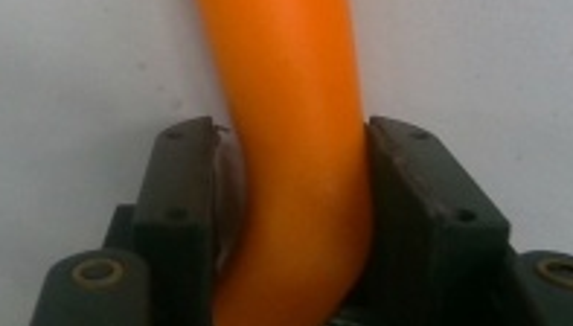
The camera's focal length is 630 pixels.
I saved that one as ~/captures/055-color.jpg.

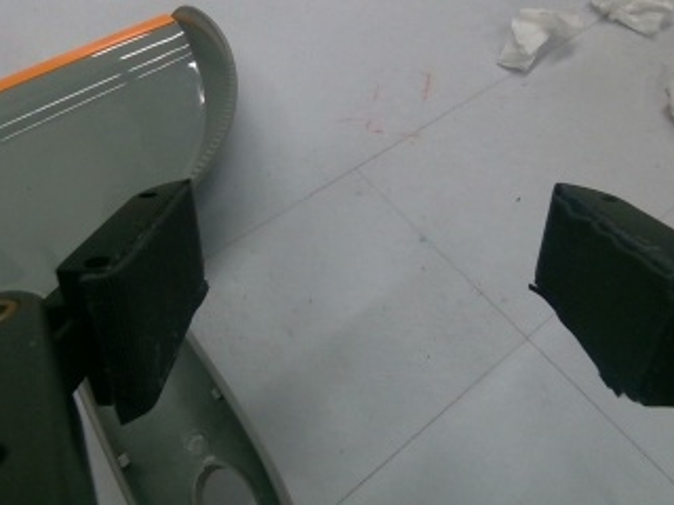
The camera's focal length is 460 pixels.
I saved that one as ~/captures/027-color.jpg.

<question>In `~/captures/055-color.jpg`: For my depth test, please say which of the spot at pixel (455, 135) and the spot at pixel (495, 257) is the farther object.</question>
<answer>The spot at pixel (455, 135)</answer>
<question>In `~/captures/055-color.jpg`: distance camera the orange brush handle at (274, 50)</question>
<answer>8.3 centimetres</answer>
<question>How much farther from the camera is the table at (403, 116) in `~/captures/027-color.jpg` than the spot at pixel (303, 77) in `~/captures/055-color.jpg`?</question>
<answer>12.1 centimetres</answer>
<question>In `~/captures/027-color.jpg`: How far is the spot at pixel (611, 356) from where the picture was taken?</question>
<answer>8.4 centimetres</answer>
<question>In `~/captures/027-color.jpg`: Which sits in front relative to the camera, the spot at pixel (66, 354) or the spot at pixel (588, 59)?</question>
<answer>The spot at pixel (66, 354)</answer>
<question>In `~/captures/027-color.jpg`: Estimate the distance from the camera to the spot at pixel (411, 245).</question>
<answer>17.0 centimetres</answer>
